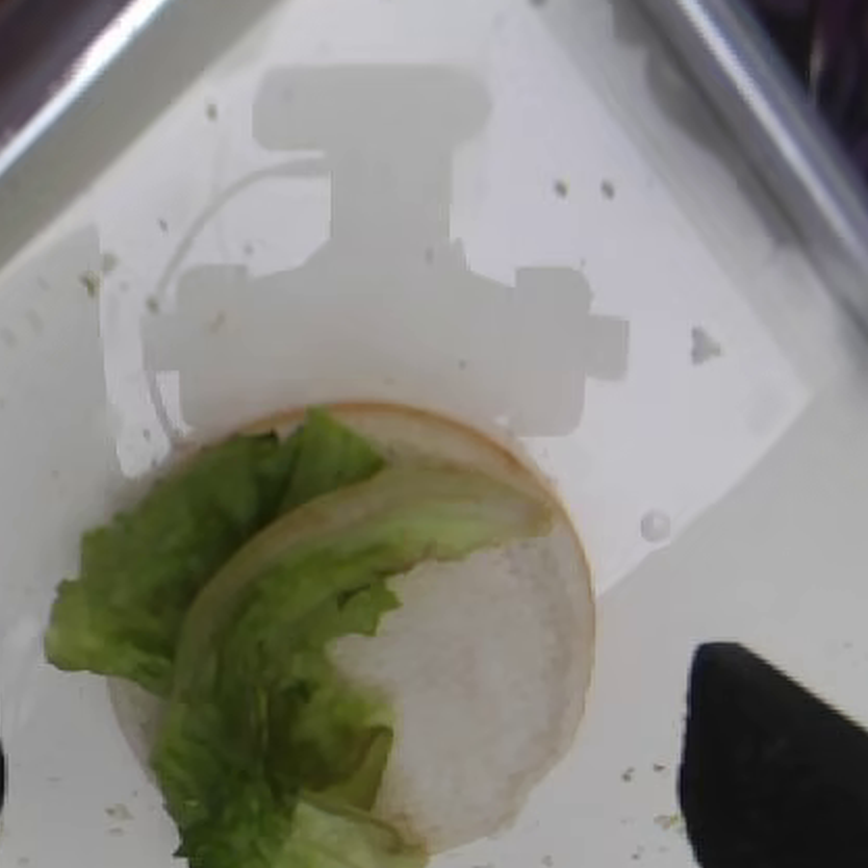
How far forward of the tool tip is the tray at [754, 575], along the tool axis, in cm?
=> Approximately 7.9 cm
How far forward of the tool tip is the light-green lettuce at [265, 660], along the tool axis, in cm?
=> Approximately 4.9 cm
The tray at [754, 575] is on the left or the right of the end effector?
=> Right
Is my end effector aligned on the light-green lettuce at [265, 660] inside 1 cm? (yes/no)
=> No
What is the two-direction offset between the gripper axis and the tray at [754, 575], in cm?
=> Right 8.2 cm; down 2.5 cm
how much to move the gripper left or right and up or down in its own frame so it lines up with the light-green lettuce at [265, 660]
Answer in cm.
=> Left 1.3 cm; down 2.5 cm
